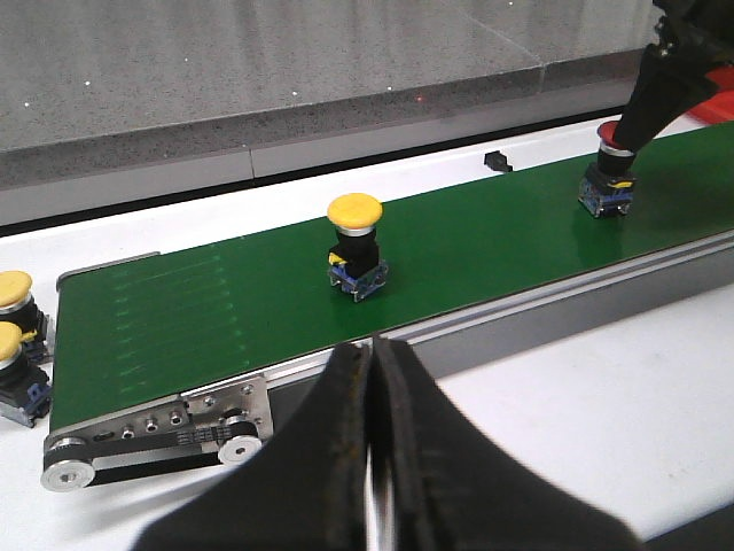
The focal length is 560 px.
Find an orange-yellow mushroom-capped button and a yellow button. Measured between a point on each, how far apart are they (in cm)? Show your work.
Orange-yellow mushroom-capped button: pixel (352, 211), depth ≈ 37.6 cm
Yellow button: pixel (12, 333), depth ≈ 39.4 cm
Offset across the image ≈ 25.0 cm
Depth offset = 39.4 - 37.6 = 1.8 cm
Straight-line distance = √(offset across the image² + depth offset²) = √(25.0² + 1.8²) = 25.1 cm
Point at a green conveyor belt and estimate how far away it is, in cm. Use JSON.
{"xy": [158, 326], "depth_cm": 40.2}
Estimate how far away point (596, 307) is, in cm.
46.8
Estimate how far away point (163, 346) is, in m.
0.39
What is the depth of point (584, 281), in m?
0.44
